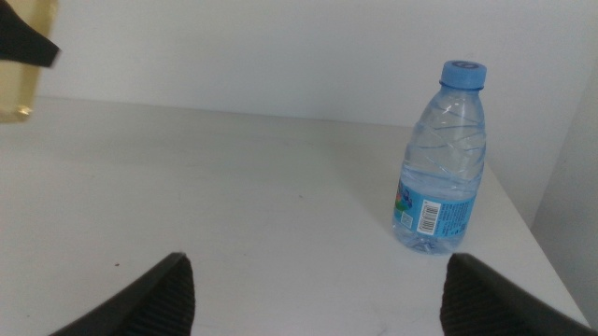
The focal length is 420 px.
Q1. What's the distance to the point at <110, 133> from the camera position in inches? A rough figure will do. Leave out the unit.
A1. 22

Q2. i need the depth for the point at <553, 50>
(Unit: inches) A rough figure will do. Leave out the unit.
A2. 23

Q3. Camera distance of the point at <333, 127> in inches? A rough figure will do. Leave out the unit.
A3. 25

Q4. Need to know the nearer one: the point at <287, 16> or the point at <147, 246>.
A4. point at <147, 246>

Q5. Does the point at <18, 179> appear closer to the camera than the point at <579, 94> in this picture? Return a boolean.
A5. True

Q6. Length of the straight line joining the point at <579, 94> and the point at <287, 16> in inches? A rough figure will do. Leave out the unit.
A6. 17

